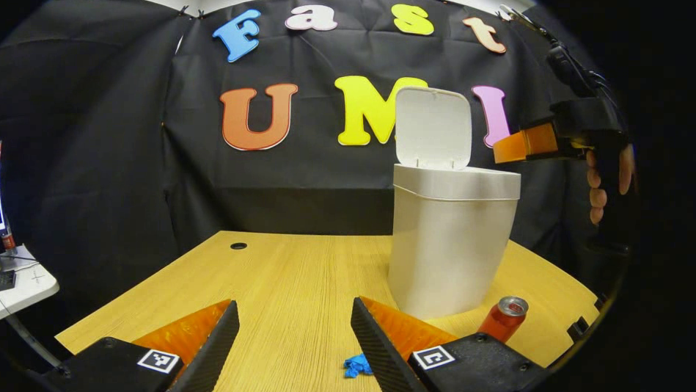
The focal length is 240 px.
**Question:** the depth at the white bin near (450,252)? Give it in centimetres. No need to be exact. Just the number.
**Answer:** 31

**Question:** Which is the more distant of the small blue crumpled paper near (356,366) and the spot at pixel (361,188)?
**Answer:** spot at pixel (361,188)

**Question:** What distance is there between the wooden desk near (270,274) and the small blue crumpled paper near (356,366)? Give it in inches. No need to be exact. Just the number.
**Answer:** 12

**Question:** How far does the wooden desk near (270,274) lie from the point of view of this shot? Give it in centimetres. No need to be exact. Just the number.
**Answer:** 47

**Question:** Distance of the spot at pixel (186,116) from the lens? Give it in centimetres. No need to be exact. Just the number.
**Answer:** 67

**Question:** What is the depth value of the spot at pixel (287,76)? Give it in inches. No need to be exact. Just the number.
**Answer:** 29

